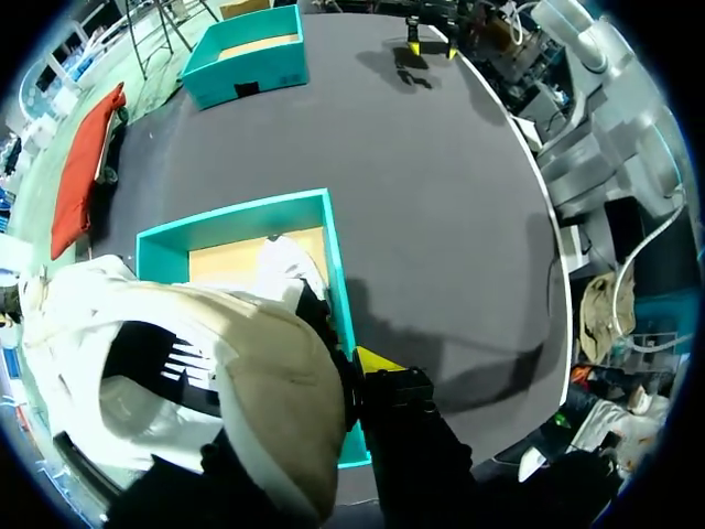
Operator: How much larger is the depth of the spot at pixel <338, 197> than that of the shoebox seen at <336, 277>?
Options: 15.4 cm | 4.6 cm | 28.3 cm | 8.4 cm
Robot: 15.4 cm
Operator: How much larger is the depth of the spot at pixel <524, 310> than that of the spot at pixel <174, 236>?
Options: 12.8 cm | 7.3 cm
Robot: 12.8 cm
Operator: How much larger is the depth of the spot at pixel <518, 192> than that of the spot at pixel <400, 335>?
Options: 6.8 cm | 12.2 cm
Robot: 6.8 cm
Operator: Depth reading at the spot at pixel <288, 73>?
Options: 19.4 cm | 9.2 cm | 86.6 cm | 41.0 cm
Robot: 41.0 cm
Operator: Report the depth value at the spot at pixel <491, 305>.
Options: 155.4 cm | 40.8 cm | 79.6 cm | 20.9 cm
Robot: 40.8 cm
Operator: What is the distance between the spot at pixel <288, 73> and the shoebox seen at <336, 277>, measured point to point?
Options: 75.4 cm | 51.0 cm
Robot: 51.0 cm
